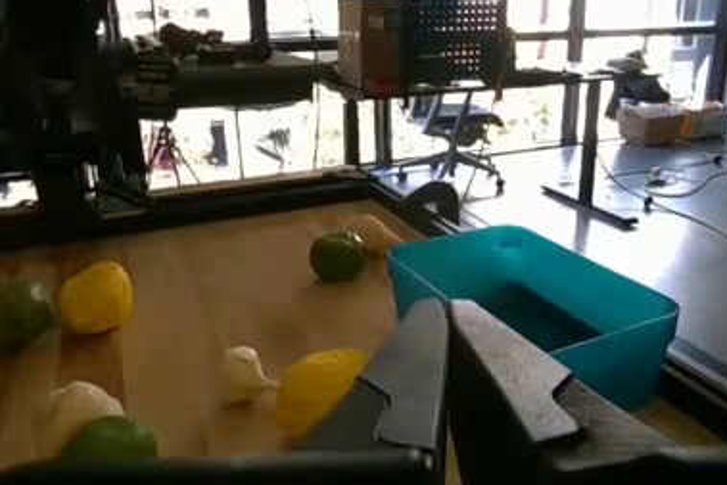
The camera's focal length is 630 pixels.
Prompt: The yellow lemon at <96, 294>: still ahead of the fingertips after they advance 800 mm in the direction they face?
(A) Yes
(B) No
Response: (B)

Prompt: How far must you still advance to be level with the blue bin at <470, 263>?
(A) 171 mm
(B) 803 mm
(C) 371 mm
Response: (C)

Prompt: Looking at the gripper, is the blue bin at <470, 263> off to its left or its right?
(A) left
(B) right
Response: (B)

Prompt: Which way should the end effector shift to line up with the yellow lemon at <96, 294>, left or right?
(A) right
(B) left
Response: (B)

